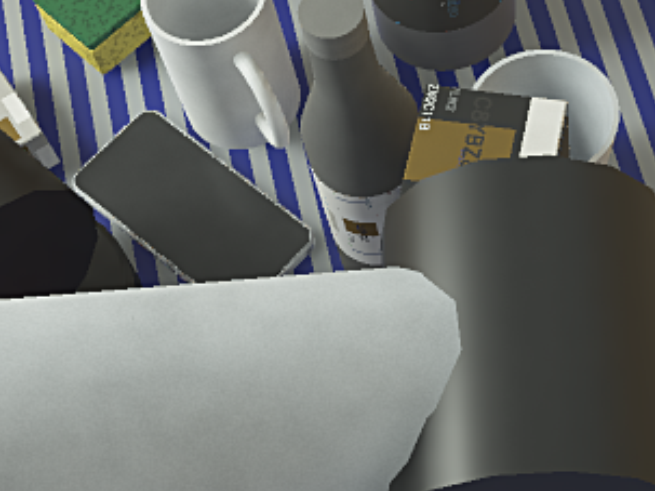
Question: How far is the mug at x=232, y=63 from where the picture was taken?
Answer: The mug at x=232, y=63 sits about 89.4 cm away.

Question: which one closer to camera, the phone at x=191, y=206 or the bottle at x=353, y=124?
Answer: The bottle, I think.

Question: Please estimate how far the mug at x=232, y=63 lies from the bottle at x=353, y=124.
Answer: 15.0 cm or so.

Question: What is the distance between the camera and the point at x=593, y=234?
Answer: The point at x=593, y=234 sits about 45.4 cm away.

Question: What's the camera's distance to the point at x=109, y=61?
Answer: That's 100.3 cm.

